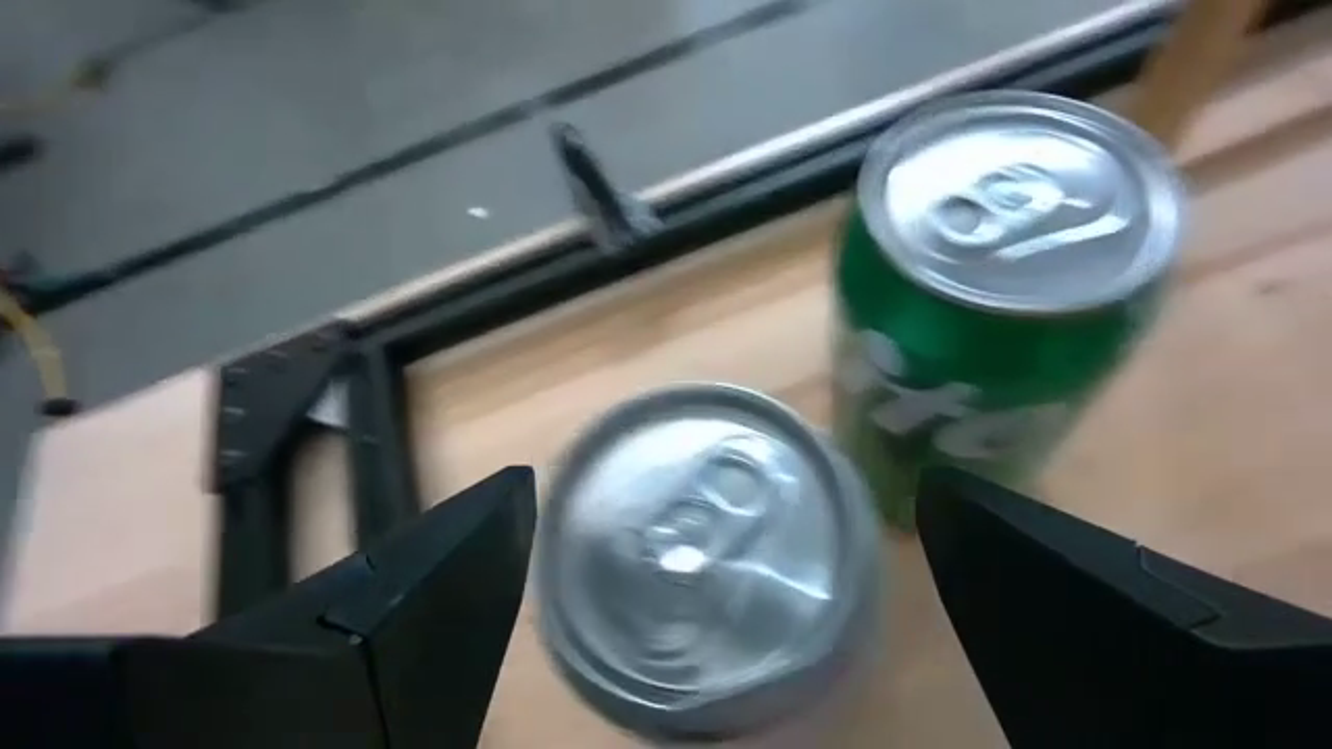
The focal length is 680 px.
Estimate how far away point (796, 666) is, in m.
0.10
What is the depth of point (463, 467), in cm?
26.2
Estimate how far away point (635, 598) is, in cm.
10.3
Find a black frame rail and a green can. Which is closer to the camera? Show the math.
Black frame rail: pixel (354, 354), depth ≈ 27.3 cm
Green can: pixel (1010, 252), depth ≈ 11.7 cm
Comparison: 11.7 < 27.3
Closer: green can
